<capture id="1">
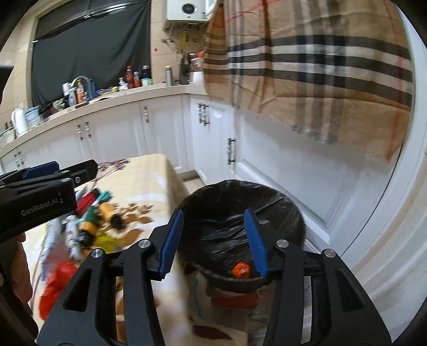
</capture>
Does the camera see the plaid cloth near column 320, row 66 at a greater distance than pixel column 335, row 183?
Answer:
no
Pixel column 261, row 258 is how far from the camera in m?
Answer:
0.071
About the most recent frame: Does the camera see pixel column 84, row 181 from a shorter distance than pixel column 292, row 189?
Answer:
yes
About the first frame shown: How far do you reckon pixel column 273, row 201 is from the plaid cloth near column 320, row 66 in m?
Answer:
0.318
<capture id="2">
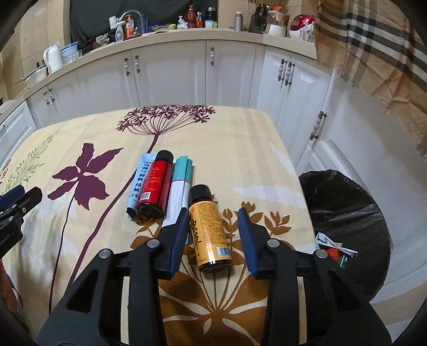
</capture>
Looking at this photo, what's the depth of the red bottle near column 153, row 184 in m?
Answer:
0.136
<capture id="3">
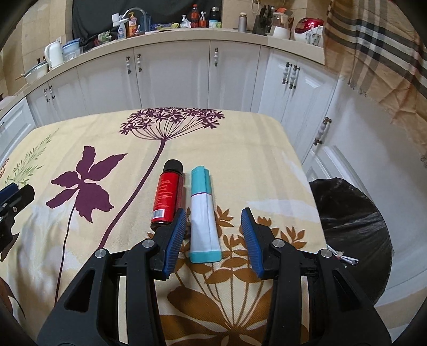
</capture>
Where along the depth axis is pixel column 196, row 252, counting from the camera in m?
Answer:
0.114
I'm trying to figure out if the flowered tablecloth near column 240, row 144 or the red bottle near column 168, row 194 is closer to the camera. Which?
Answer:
red bottle
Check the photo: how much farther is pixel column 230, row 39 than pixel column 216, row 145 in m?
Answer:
0.475
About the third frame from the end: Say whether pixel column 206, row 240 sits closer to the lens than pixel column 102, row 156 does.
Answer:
yes
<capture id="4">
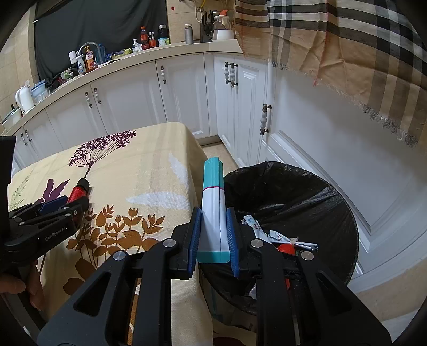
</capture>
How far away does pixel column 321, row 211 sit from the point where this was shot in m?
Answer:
0.258
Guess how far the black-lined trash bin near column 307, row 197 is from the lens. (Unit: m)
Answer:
0.289
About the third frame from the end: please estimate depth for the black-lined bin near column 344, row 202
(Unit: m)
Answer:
0.278
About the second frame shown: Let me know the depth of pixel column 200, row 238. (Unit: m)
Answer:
0.105
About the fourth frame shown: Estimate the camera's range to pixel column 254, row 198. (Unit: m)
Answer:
0.337
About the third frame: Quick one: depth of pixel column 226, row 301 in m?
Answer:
0.091
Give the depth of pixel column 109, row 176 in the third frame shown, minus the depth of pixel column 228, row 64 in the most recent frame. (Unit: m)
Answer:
-0.488
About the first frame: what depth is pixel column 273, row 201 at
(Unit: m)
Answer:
0.378
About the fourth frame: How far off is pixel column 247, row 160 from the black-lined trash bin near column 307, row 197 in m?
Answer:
0.542
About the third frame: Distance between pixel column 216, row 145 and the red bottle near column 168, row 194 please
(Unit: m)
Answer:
0.100
